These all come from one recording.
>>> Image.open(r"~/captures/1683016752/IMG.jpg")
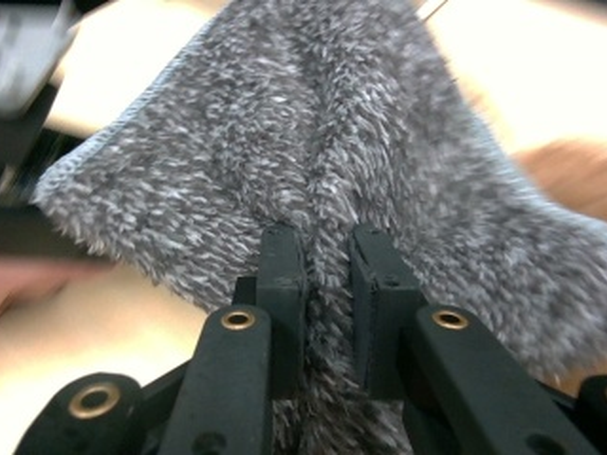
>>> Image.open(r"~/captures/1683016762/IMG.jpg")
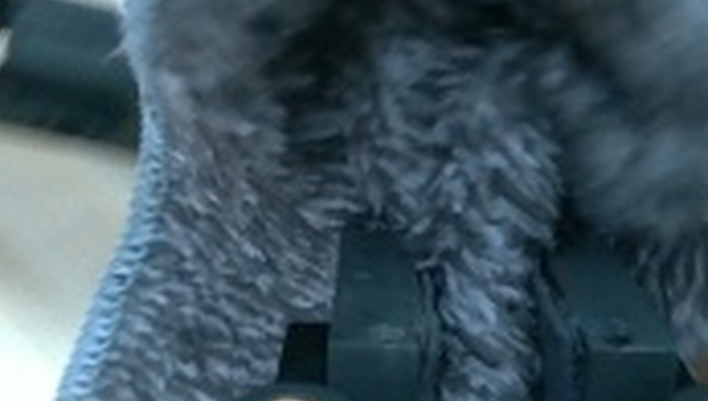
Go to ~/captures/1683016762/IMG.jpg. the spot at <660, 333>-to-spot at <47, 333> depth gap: 13 centimetres
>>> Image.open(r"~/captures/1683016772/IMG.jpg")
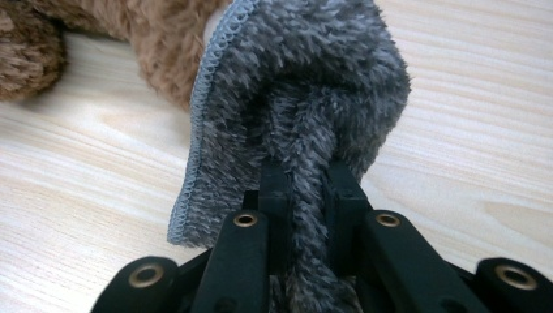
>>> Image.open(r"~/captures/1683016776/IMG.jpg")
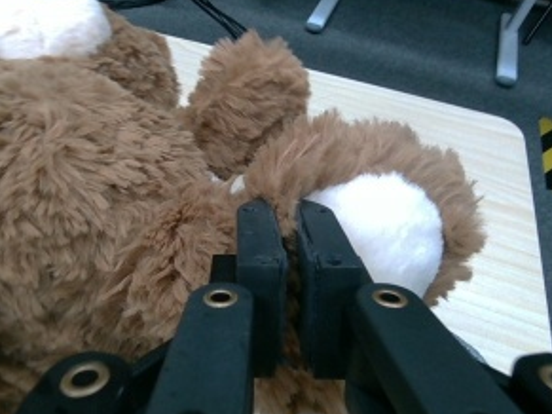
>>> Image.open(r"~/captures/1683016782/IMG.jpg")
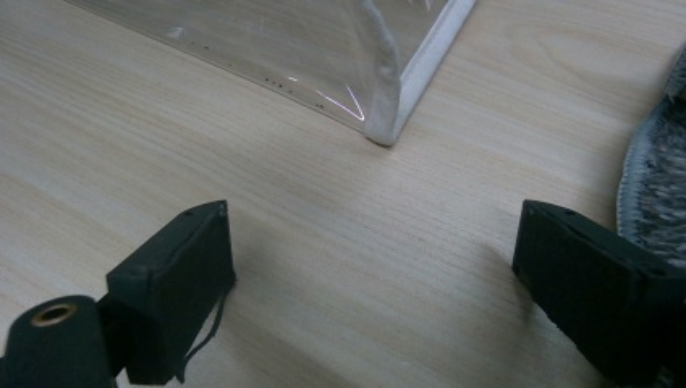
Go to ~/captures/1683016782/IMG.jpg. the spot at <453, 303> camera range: 10 centimetres
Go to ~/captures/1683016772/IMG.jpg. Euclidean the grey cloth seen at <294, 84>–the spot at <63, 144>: 17 centimetres
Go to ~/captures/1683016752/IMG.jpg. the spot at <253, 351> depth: 6 centimetres
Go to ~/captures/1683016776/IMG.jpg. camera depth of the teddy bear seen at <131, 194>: 12 centimetres
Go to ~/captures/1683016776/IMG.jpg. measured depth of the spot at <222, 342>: 6 centimetres
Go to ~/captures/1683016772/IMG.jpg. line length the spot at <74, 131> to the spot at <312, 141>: 17 centimetres
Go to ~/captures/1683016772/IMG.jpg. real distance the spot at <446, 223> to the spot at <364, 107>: 12 centimetres
